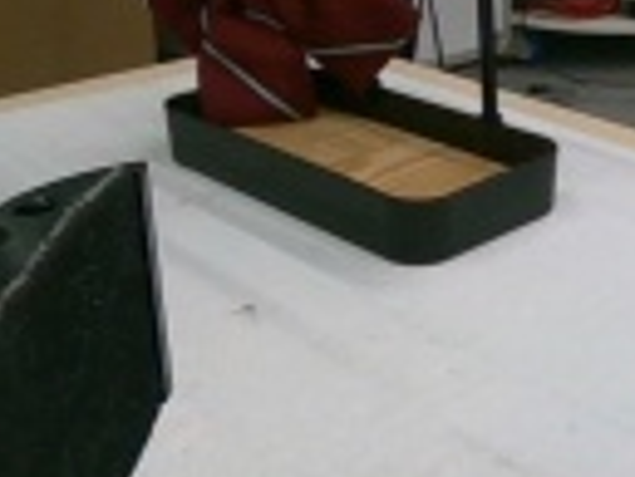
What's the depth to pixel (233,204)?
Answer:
That's 51.5 cm.
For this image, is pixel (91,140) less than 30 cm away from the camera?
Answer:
no
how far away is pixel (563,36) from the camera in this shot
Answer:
304.9 cm.
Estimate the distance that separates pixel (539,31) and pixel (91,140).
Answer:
Roughly 256.9 cm in a straight line.
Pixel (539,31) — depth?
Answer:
It's about 300.3 cm away.
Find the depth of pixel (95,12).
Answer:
Roughly 201.3 cm from the viewpoint.
